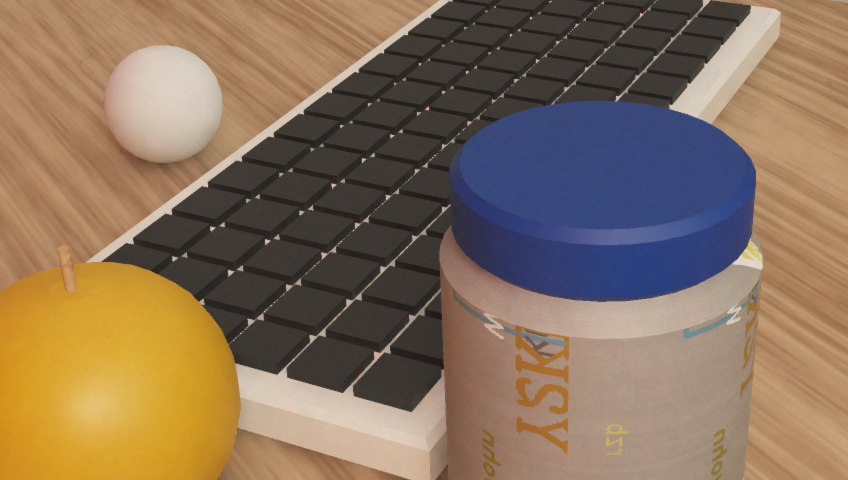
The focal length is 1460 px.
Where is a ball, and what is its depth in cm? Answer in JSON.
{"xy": [163, 104], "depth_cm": 47.8}
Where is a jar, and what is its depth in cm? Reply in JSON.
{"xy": [599, 297], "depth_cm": 26.2}
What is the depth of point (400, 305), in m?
0.39
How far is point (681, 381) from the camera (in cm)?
27.1
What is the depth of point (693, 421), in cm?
27.7
